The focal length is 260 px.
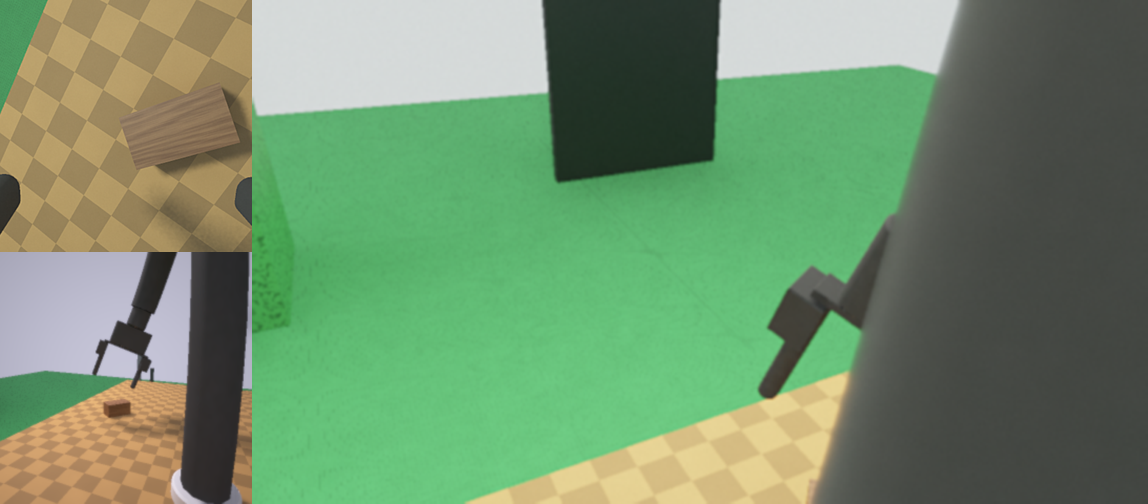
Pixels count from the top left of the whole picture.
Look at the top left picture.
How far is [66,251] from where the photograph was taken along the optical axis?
26.7cm

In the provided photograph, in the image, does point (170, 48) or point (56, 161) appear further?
point (56, 161)

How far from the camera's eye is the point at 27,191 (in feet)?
0.896

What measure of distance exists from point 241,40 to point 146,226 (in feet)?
0.568

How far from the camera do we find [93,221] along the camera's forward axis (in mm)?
254

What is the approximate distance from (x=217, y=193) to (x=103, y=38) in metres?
0.162

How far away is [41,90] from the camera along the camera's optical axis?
0.833 feet

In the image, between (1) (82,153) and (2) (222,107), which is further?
(1) (82,153)

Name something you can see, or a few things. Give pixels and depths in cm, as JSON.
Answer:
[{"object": "block", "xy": [180, 127], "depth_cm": 18.3}]

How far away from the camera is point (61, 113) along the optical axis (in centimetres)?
25.0

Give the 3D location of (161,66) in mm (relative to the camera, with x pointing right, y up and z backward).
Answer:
(29, 50, -219)

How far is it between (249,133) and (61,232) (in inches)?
7.89

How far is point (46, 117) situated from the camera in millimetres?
256

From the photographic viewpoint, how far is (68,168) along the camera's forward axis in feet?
0.838

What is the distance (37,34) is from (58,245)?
8.43 inches

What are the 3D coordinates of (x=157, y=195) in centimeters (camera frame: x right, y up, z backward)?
(2.8, -6.1, -23.2)

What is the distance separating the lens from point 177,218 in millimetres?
230
